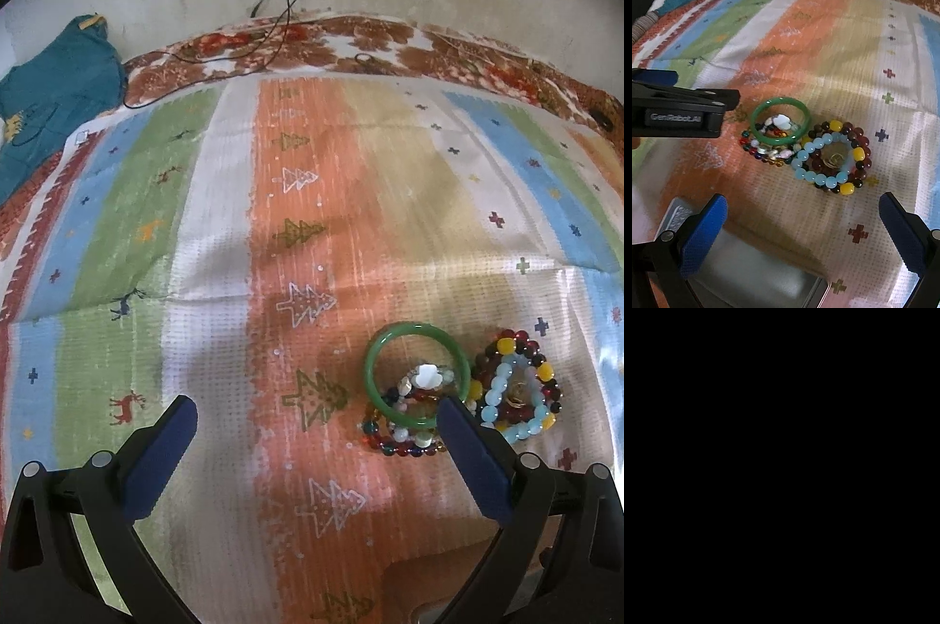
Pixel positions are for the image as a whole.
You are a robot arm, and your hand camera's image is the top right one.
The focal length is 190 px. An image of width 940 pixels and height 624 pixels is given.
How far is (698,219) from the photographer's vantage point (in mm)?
85

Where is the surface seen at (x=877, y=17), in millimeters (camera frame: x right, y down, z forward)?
(196, -306, 308)

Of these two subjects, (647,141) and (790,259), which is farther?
(647,141)

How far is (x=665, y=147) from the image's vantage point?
0.779ft

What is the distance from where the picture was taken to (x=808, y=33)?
30.0 cm

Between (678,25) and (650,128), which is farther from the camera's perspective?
(678,25)

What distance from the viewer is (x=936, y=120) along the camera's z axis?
7.56 inches

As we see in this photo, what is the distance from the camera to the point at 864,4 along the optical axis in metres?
0.34

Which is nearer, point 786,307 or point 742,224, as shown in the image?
point 786,307

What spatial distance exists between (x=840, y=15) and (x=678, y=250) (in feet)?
1.47

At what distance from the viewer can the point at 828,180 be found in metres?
0.18

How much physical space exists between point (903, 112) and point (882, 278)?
0.20 metres

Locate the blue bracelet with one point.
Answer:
(815, 176)

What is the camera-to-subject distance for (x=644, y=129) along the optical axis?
7.4 centimetres

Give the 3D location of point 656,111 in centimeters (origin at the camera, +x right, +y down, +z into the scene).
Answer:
(-6.4, -1.9, 7.6)

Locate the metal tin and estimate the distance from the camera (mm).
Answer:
[757, 295], 155 mm

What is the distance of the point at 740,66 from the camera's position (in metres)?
0.28

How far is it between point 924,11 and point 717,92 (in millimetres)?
614

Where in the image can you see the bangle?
[780, 123]

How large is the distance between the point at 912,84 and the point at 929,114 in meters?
0.06
